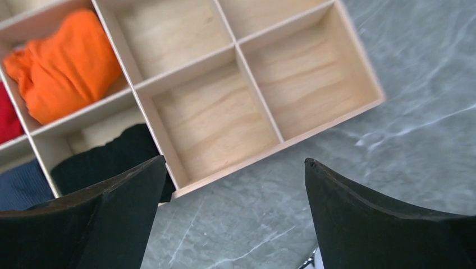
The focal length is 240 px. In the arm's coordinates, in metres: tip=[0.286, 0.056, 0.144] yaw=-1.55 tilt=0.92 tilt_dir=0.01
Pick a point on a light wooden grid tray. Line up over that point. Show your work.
Light wooden grid tray: at (248, 72)
Spot straight below the gripper: (236, 155)
Gap right in the image ≈ 0.013 m
Gap up in the image ≈ 0.082 m
Image right, in the arm's axes = (cos(yaw), sin(yaw)) = (cos(-1.55), sin(-1.55)) = (0.021, -1.000)
Image up, in the arm's axes = (-sin(yaw), cos(yaw)) = (1.000, 0.021)
Move = gap right × image right + gap up × image up = 0.013 × (0.021, -1.000) + 0.082 × (1.000, 0.021) = (0.082, -0.011) m
New position = tip + move = (0.286, 0.056) + (0.082, -0.011) = (0.368, 0.045) m
Length of the move = √(0.082² + (-0.011)²) = 0.083 m
Lined up to begin with (within 0.02 m)? 0.083 ≥ 0.02, so no
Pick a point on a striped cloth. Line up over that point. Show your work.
Striped cloth: at (25, 190)
Spot straight below the gripper: (236, 155)
Gap right in the image ≈ -0.202 m
Gap up in the image ≈ -0.032 m
Image right, in the arm's axes = (cos(yaw), sin(yaw)) = (cos(-1.55), sin(-1.55)) = (0.021, -1.000)
Image up, in the arm's axes = (-sin(yaw), cos(yaw)) = (1.000, 0.021)
Move = gap right × image right + gap up × image up = -0.202 × (0.021, -1.000) + (-0.032) × (1.000, 0.021) = (-0.036, 0.201) m
New position = tip + move = (0.286, 0.056) + (-0.036, 0.201) = (0.250, 0.257) m
Length of the move = √((-0.036)² + 0.201²) = 0.204 m
Lined up to begin with (within 0.02 m)? 0.204 ≥ 0.02, so no
